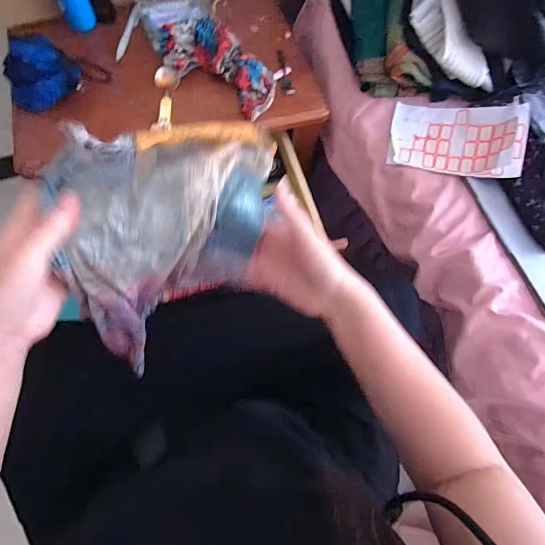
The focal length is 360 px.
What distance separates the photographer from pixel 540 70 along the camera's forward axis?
57.6cm

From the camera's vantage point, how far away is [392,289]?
2.361 ft

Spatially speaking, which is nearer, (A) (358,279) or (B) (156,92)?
(A) (358,279)

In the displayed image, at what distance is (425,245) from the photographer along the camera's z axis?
0.564 m

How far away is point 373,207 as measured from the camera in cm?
64.3

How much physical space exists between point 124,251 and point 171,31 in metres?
0.448

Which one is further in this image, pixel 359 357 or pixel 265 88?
pixel 265 88

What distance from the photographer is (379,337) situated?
0.326 meters

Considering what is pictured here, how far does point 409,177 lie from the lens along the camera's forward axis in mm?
580

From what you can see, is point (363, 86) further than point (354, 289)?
Yes

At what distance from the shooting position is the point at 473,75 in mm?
559

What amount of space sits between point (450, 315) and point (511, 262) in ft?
0.381

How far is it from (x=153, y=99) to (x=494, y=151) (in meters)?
0.553

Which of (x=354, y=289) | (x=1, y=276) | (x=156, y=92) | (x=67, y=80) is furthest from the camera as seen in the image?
(x=156, y=92)

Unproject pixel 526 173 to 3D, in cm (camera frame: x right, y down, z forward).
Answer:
(38.8, -15.3, 54.0)

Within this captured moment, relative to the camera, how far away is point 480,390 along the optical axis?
0.536m

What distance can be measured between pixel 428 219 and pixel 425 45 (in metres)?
0.277

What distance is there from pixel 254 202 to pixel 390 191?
374mm

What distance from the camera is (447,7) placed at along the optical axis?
0.502 m

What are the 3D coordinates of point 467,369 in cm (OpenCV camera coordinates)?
(28.9, 14.2, 54.9)

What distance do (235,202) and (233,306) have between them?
23.7 cm

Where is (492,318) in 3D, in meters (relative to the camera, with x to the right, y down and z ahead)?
(0.315, 0.064, 0.523)

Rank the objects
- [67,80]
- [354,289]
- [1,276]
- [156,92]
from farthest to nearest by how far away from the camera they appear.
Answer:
1. [156,92]
2. [67,80]
3. [354,289]
4. [1,276]
